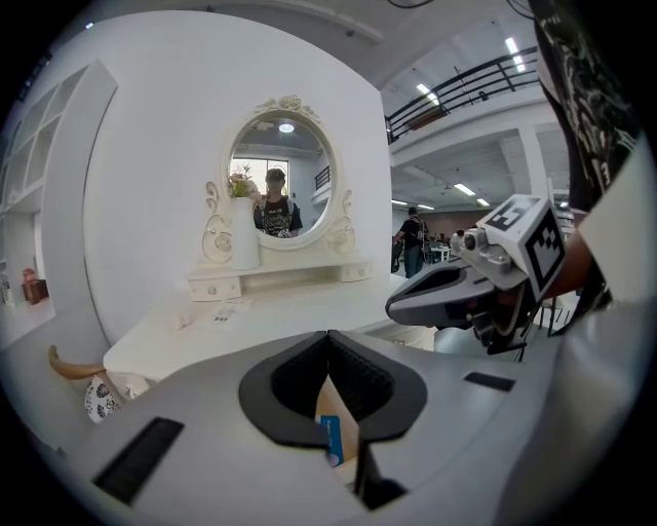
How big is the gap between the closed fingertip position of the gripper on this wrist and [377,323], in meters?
0.27

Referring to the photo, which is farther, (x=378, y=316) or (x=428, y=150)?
(x=428, y=150)

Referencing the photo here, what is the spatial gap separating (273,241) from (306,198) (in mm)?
251

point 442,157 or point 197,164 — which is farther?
point 442,157

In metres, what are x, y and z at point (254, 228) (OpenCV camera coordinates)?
(-0.254, -0.106, 0.501)

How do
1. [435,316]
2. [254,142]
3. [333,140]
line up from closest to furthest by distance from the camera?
[435,316]
[254,142]
[333,140]

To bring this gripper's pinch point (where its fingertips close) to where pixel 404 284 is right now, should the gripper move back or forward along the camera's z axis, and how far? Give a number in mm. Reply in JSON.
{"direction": "forward", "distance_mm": 52}

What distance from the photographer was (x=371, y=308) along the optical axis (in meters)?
0.41

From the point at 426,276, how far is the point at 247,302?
1.531ft

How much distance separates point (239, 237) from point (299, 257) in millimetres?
256

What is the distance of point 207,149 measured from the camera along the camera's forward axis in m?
0.44

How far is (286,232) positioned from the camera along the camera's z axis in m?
0.64

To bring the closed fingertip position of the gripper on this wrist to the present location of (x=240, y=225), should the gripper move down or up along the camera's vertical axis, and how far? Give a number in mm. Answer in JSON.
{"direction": "up", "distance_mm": 165}

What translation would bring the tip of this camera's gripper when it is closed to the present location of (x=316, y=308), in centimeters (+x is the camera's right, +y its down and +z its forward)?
(-3.8, 8.4, 30.5)

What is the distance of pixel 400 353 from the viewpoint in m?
0.07

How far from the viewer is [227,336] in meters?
0.27

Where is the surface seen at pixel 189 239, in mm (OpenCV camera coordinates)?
(-527, -73, 473)

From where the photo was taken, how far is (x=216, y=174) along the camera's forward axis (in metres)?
0.46

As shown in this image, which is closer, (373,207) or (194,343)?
(194,343)

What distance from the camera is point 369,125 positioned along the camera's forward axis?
0.74 m

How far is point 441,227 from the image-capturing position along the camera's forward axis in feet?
16.83

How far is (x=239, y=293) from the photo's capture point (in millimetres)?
470

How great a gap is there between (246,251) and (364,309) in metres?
0.41

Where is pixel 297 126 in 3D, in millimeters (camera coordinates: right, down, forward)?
(-142, -621, 589)

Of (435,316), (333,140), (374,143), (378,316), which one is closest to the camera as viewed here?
(435,316)

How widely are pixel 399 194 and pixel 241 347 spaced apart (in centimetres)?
547.9

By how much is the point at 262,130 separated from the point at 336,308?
0.77 m
